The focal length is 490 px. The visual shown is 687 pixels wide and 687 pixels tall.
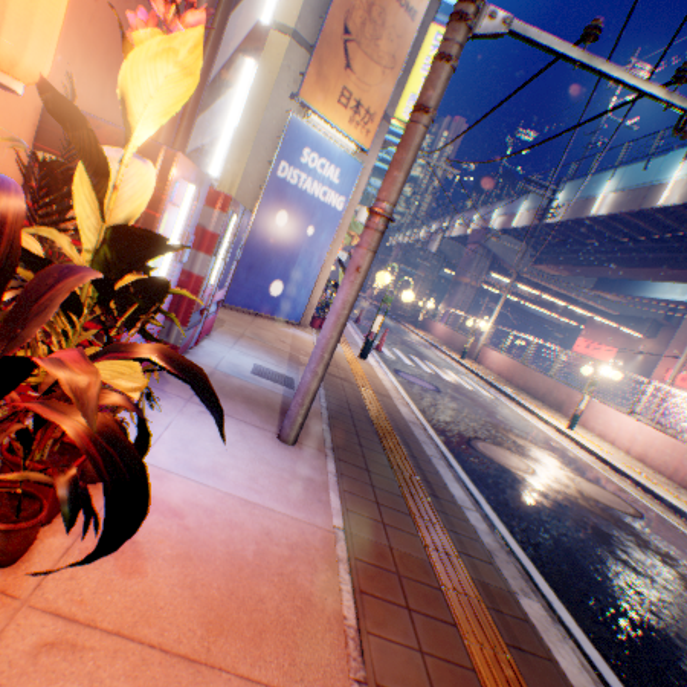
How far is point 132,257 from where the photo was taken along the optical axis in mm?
2120

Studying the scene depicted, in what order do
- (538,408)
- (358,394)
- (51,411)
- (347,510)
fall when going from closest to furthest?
(51,411) → (347,510) → (358,394) → (538,408)

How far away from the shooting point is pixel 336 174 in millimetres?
12058

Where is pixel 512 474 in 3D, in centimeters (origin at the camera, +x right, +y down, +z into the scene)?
(275, 220, 833)

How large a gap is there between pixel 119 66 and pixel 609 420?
16.8 meters

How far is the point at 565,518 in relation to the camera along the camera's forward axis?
23.5 feet

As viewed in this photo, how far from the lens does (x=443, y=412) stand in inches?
435

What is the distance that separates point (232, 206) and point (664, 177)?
23.6 meters

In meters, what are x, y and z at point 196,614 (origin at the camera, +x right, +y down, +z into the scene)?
(-0.72, 1.32, 2.25)

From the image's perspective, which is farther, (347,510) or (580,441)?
(580,441)

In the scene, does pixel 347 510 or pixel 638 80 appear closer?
pixel 347 510

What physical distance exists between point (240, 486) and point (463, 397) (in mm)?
11762

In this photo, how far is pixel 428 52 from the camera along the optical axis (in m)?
13.5

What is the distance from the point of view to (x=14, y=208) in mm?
1515

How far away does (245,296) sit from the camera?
37.5ft

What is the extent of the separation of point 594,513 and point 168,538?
749 centimetres

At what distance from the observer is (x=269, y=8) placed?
22.4ft

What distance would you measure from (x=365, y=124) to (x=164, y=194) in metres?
10.1

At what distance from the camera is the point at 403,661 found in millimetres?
2575

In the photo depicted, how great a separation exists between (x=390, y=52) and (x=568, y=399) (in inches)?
522

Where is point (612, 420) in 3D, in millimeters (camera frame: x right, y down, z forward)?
(8360, 2489, 16184)

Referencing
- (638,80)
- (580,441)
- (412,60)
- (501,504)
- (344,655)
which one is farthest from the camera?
(580,441)

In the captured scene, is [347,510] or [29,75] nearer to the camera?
[29,75]
